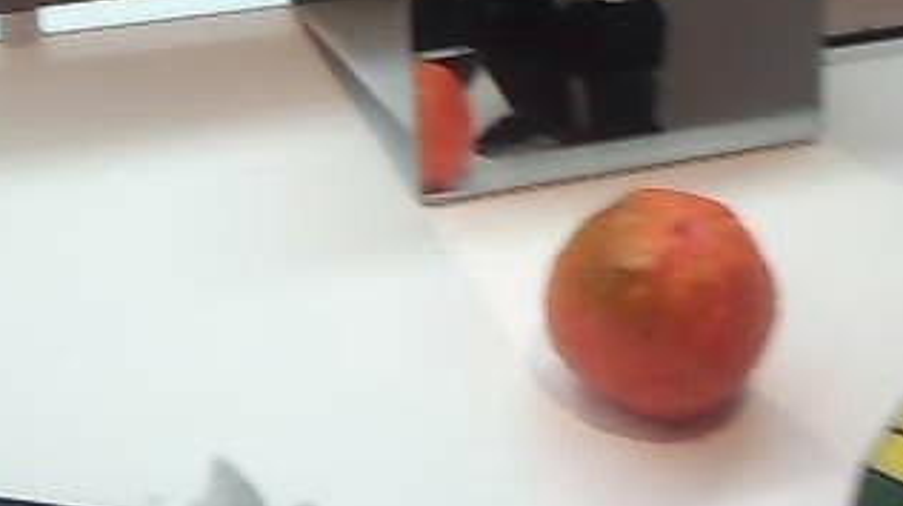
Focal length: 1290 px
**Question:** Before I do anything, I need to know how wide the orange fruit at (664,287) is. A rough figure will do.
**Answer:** 0.07 metres.

